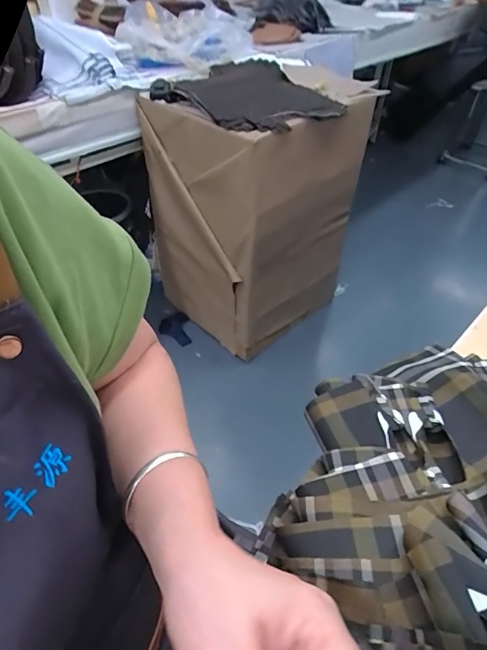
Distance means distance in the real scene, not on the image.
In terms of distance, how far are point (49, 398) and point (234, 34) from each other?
4.080ft

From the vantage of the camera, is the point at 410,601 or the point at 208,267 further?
the point at 208,267

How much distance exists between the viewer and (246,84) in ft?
3.484

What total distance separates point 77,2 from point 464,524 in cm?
184.9

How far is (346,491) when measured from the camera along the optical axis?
0.997 ft

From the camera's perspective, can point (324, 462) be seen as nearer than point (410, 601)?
No

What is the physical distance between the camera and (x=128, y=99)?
1.081m

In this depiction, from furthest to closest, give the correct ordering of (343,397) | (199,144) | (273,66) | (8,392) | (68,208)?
(273,66)
(199,144)
(343,397)
(68,208)
(8,392)

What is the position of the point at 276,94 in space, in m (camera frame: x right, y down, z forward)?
(0.083, -0.577, 1.067)

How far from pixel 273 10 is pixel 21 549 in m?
1.841

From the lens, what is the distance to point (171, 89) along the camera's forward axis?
1028mm

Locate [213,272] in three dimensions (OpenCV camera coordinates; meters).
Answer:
(-0.087, -0.152, 1.226)

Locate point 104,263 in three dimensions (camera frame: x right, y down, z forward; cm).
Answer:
(-8.6, -3.8, 26.3)

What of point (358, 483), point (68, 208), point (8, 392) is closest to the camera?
point (8, 392)

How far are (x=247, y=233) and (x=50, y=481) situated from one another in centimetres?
91.3

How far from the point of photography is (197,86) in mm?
1136

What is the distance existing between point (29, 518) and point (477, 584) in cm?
23.1

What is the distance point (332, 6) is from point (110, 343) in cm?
230.9

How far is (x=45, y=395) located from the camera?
0.212m

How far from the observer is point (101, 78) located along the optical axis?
1.015m

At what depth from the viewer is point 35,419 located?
210 millimetres

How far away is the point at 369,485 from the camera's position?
30.8 cm

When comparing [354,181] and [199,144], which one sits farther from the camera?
[354,181]
